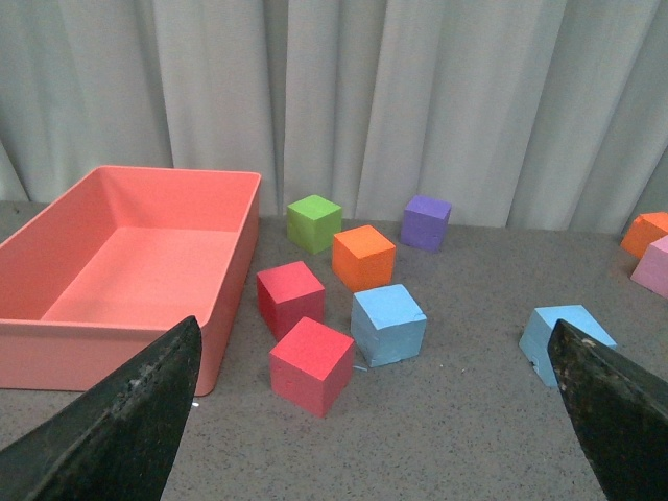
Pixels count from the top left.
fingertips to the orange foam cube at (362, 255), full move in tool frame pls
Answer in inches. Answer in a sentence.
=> Go 1.1 inches to the right, 7.7 inches down and 15.0 inches forward.
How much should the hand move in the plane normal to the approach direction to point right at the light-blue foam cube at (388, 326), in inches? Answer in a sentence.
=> The gripper should go 1.8 inches to the right and 8.1 inches down.
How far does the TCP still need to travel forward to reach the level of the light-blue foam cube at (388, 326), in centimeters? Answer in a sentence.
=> For the fingertips to be even with the light-blue foam cube at (388, 326), the arm must advance 25.2 centimeters.
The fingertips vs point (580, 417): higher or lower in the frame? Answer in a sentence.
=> In the frame, the fingertips appear higher than point (580, 417).
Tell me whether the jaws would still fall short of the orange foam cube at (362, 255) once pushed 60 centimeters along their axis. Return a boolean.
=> false
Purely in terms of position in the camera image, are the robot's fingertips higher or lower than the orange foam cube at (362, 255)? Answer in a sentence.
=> In the camera image, the robot's fingertips appear lower than the orange foam cube at (362, 255).
